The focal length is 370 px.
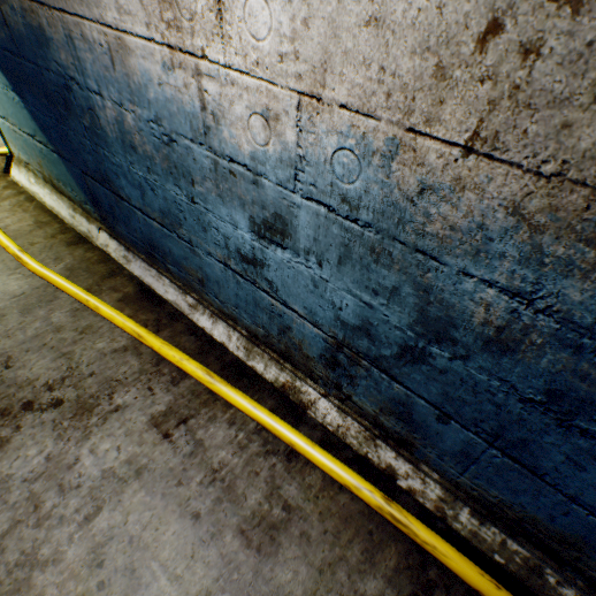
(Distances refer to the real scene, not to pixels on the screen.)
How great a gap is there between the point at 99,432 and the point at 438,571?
1.74 m

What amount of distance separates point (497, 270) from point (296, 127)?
748 mm

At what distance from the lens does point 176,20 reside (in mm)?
1246

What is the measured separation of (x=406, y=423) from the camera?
166cm

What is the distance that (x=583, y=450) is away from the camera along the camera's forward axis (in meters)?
1.10

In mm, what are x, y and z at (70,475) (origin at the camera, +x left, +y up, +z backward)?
(1065, -834, -1848)

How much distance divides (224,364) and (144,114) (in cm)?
141

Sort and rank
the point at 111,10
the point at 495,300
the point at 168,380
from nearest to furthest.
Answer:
1. the point at 495,300
2. the point at 111,10
3. the point at 168,380

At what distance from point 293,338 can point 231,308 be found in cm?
50

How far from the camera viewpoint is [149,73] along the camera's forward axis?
1.51m

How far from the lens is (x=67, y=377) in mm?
2201

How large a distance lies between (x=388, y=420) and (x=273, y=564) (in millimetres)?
771

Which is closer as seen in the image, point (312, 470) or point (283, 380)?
point (312, 470)

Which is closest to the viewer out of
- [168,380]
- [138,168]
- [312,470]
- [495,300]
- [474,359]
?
[495,300]

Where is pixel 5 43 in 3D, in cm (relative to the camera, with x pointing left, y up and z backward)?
(178, 157, -229)

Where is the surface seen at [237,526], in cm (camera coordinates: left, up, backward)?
(26, -102, -171)

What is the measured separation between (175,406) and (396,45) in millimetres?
1958

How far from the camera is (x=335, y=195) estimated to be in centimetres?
120

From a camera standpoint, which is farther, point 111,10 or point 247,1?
point 111,10

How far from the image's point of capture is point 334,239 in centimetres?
132

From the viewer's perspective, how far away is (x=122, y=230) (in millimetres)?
2713

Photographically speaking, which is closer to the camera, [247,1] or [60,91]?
[247,1]

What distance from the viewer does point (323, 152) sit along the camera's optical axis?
114cm
